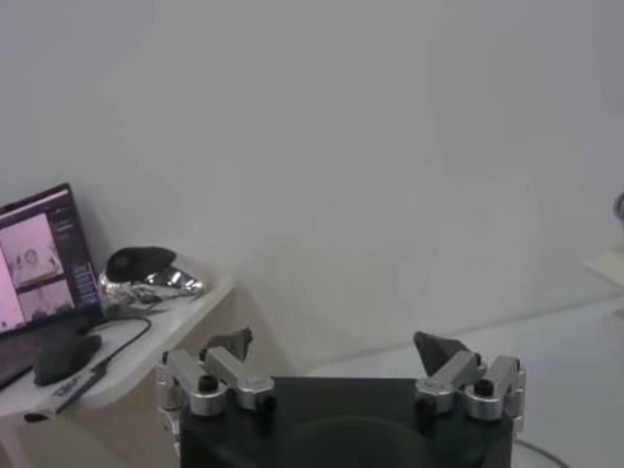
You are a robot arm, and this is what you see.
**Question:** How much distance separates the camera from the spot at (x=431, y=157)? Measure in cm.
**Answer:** about 64.8 centimeters

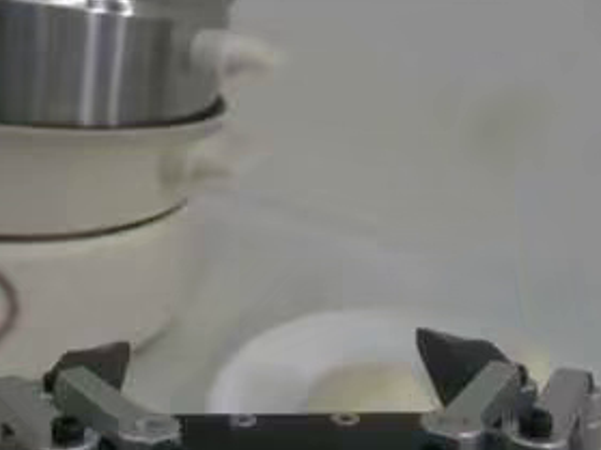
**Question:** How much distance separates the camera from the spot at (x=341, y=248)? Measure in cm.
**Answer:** about 69.9 centimeters

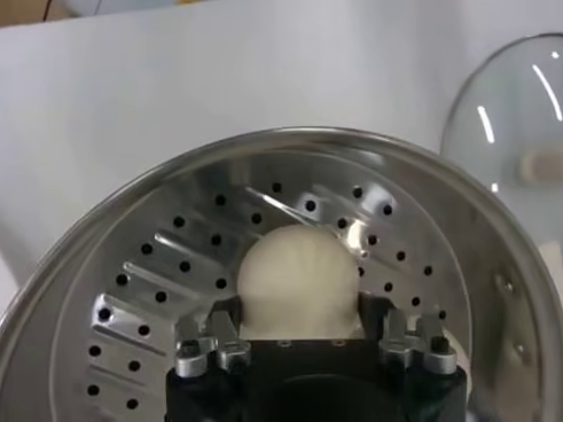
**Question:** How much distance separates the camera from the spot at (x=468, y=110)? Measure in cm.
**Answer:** about 42.3 centimeters

